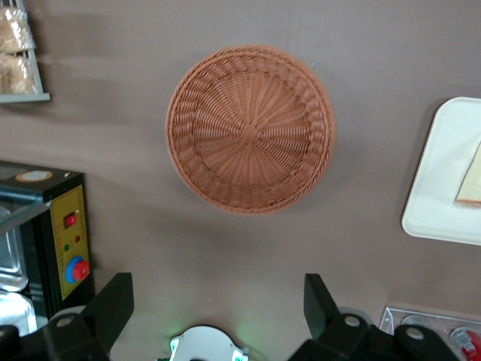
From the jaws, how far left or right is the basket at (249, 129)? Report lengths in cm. Right 2.8 centimetres
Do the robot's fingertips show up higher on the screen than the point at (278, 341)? Yes
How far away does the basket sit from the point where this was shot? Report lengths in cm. About 54.3 centimetres
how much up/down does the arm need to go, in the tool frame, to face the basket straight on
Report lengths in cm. Up 8.9 centimetres
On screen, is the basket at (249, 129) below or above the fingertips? Above
